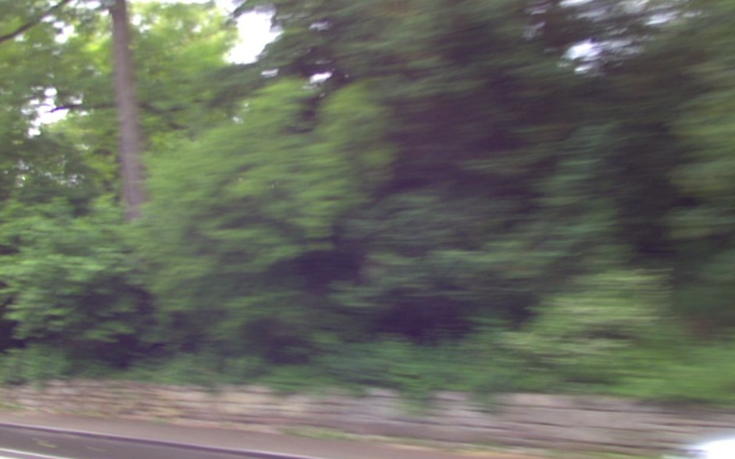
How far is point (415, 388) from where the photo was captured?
12887 millimetres

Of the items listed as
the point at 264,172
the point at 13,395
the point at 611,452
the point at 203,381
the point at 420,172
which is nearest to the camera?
the point at 611,452

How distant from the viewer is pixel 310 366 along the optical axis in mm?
14622

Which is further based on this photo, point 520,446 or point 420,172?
point 420,172

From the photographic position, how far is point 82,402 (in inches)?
663

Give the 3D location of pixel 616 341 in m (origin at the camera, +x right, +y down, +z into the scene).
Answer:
(3.30, 1.49, 11.73)

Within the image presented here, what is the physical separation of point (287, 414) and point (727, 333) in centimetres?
681

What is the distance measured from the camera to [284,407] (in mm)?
14048

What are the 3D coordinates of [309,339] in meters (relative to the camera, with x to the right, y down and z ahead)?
(-1.02, 1.88, 14.49)

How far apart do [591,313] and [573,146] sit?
13.4 feet

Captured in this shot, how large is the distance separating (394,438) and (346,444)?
83 cm

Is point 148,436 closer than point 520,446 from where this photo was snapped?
No

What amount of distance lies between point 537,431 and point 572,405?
0.57 m

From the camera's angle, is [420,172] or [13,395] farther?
[13,395]

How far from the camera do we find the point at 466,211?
13.6m

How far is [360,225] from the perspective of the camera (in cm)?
1343

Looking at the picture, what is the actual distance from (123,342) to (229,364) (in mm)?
3412

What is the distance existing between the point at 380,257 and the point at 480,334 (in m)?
2.11

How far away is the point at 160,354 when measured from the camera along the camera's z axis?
1891 centimetres

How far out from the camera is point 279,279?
47.3 ft

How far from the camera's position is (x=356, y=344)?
1417 cm

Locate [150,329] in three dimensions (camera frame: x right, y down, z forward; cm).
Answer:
(-471, 209, 1741)

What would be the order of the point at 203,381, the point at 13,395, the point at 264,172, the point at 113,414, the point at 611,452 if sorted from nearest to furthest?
the point at 611,452 → the point at 264,172 → the point at 203,381 → the point at 113,414 → the point at 13,395
